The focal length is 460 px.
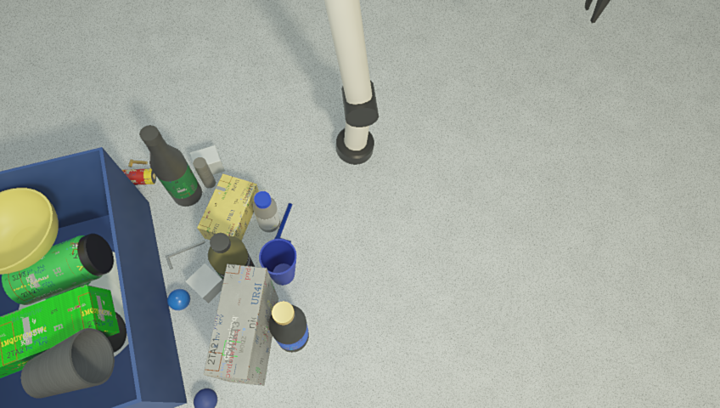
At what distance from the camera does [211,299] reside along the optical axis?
2.848 feet

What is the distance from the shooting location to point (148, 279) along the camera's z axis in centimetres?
77.9

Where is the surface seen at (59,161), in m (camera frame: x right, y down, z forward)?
(-0.478, -0.068, 0.728)

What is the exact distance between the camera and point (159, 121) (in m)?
1.019

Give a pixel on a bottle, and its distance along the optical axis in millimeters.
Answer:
(289, 326), 675 millimeters

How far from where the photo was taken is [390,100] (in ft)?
3.570

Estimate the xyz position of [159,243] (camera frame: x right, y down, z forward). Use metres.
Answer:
(-0.398, 0.078, 0.907)

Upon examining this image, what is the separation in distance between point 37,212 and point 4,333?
19.6 centimetres

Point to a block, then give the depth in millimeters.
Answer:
(210, 159), 937 millimeters

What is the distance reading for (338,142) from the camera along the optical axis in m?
0.991

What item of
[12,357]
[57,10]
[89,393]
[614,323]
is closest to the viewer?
[12,357]

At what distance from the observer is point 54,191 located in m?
0.794

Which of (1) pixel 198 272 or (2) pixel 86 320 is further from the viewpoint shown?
(1) pixel 198 272

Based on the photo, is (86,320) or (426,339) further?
(426,339)

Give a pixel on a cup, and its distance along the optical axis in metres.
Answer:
(59, 367), 0.599 metres

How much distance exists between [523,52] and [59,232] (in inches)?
44.87

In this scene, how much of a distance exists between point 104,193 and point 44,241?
18.2cm

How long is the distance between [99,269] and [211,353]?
25.6 cm

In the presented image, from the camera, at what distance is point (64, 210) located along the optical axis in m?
0.853

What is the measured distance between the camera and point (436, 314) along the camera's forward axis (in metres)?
0.890
